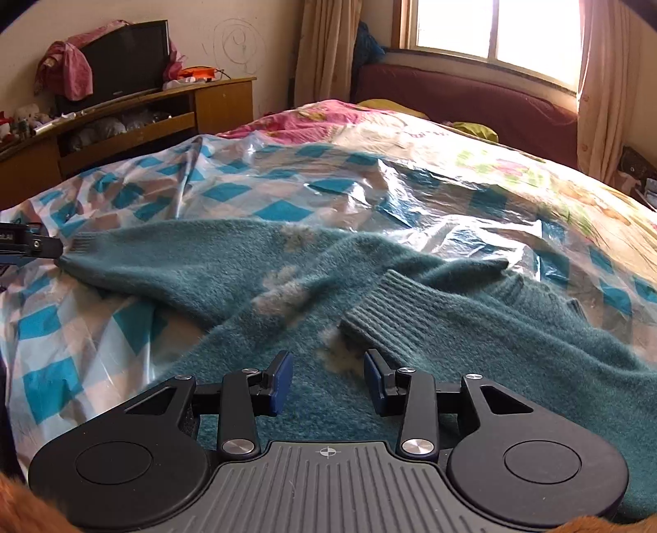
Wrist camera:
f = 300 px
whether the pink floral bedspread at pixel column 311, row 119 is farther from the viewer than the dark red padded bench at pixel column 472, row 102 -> no
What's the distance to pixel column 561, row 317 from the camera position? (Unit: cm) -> It's roughly 22.8 cm from the lens.
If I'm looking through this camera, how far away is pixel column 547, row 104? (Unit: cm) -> I'd say 130.3 cm.
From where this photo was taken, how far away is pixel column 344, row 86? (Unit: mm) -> Roughly 1908 mm.
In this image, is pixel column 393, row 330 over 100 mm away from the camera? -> yes
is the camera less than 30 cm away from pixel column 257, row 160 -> no
